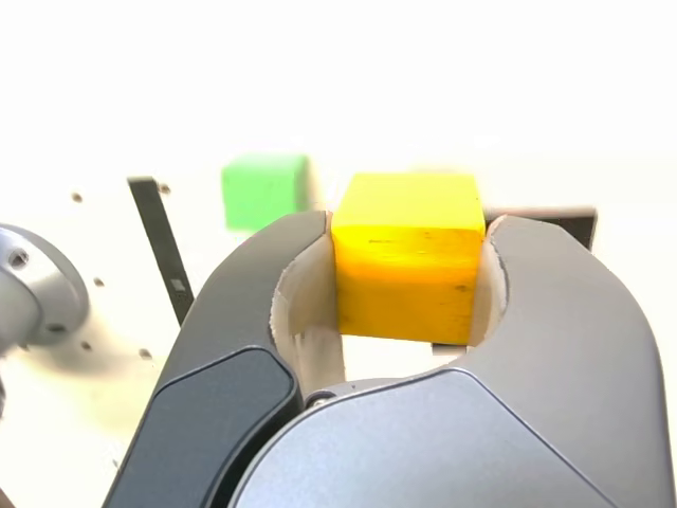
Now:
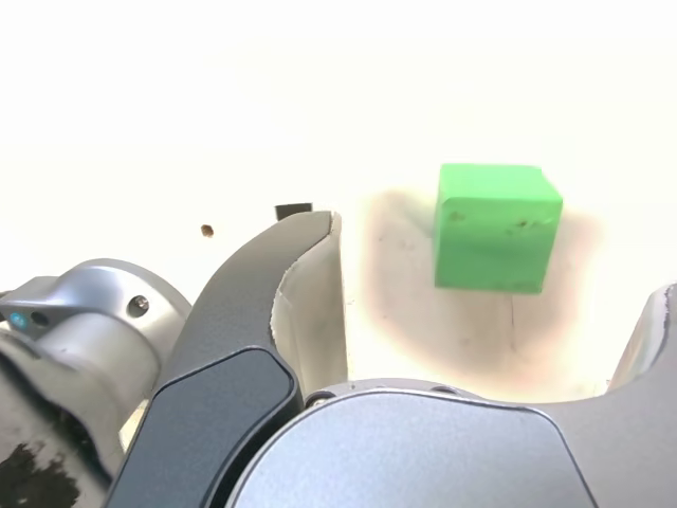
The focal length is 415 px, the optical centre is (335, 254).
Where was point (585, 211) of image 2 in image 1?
[337, 186]
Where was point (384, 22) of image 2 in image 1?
[185, 51]
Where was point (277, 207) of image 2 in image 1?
[128, 179]
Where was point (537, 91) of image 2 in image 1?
[288, 102]
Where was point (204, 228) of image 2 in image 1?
[74, 195]
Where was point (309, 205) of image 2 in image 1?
[152, 178]
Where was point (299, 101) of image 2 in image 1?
[135, 101]
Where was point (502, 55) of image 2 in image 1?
[262, 77]
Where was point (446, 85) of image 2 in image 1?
[230, 95]
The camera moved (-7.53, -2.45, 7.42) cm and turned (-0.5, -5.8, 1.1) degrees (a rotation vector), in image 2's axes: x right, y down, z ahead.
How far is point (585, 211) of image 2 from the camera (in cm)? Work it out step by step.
Match in image 1: (337, 186)
Lens distortion: small
Corrected for the turn = (337, 186) rotated by (0.5, 5.8, -1.1) degrees = (378, 181)
Disparity in x = 378 - 585 = -207 px
Pixels from centre = 378 - 335 = 43 px
Depth = (focal length × move right - pixels from centre × move ahead) / disparity = (415 × (-7.53) - 43 × 7.42) / (-207) = (-3124.95 - 319.06) / (-207) = -3444.01 / (-207) = 16.6 cm
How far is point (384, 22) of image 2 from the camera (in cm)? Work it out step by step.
Match in image 1: (185, 51)
Lens distortion: small
Corrected for the turn = (185, 51) rotated by (0.5, 5.8, -1.1) degrees = (227, 55)
Disparity in x = 227 - 384 = -157 px
Pixels from centre = 227 - 335 = -108 px
Depth = (focal length × move right - pixels from centre × move ahead) / disparity = (415 × (-7.53) - (-108) × 7.42) / (-157) = (-3124.95 - (-801.36)) / (-157) = -2323.59 / (-157) = 14.8 cm
